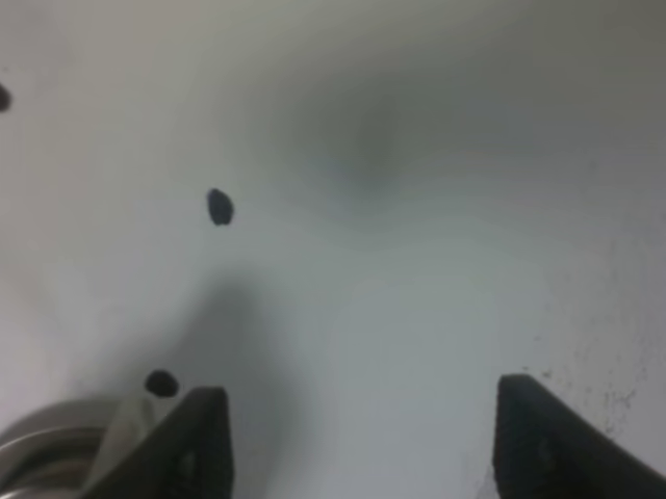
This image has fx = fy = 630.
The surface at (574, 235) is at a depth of 23 centimeters.
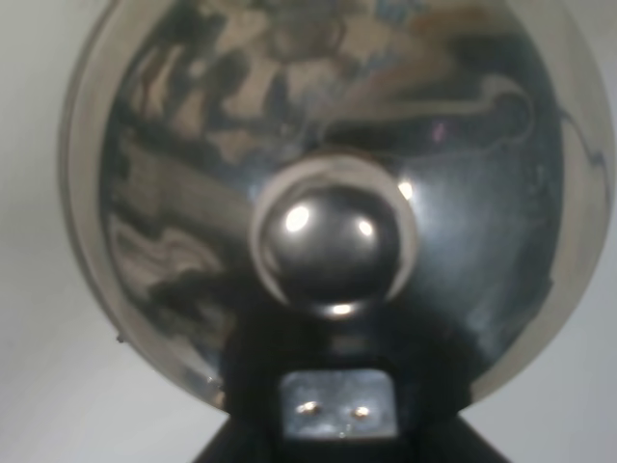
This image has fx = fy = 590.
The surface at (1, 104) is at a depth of 16 centimeters.
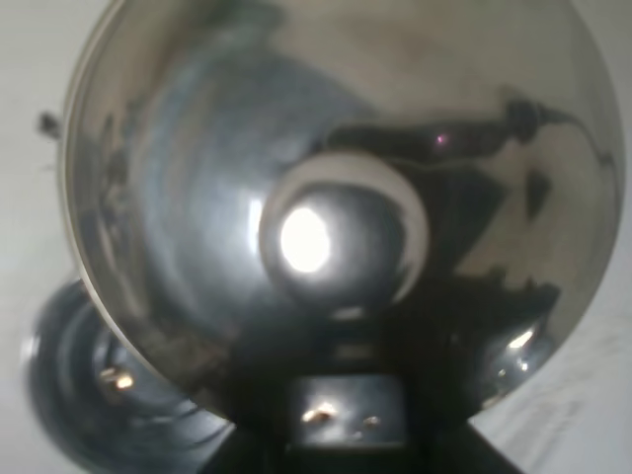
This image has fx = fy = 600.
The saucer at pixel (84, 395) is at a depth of 23 centimeters.
